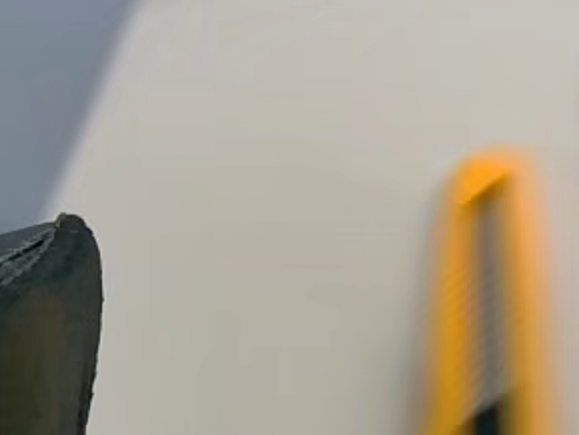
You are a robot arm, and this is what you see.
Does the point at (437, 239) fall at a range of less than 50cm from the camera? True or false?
True.
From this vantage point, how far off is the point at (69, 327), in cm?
~8.5cm.
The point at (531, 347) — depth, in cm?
~20.1cm.
